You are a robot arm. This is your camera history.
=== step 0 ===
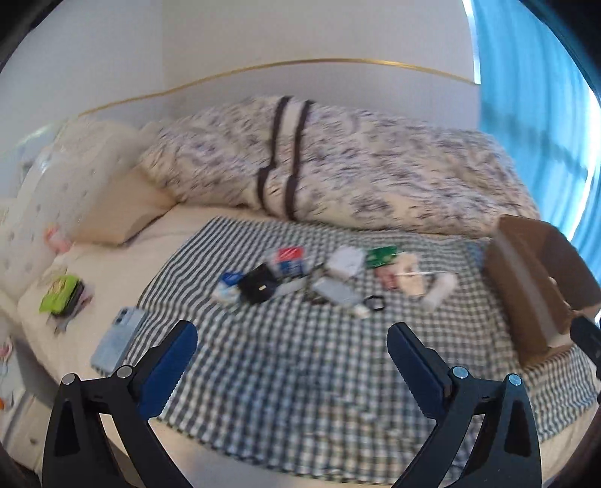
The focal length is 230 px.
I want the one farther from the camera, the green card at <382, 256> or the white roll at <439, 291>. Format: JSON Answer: {"answer": "green card"}
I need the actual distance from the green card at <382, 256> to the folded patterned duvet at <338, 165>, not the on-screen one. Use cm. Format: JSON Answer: {"answer_cm": 39.7}
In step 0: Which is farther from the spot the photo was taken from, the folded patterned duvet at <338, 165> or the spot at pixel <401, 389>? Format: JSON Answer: {"answer": "folded patterned duvet at <338, 165>"}
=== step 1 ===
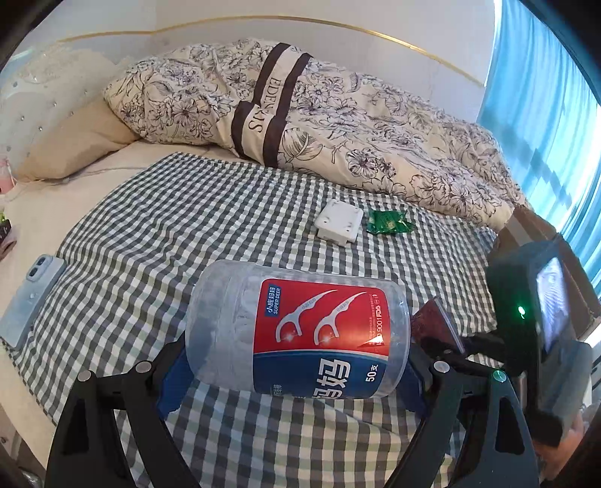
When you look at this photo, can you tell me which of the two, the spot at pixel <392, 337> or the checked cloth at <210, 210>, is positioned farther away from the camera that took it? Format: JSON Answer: {"answer": "checked cloth at <210, 210>"}
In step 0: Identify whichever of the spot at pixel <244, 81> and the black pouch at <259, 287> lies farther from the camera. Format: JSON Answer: {"answer": "spot at pixel <244, 81>"}
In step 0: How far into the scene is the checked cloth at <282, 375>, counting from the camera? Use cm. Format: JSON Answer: {"answer_cm": 30.3}
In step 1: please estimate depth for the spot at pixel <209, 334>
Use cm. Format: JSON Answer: {"answer_cm": 7.9}
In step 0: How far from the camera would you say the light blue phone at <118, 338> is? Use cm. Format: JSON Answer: {"answer_cm": 34.4}
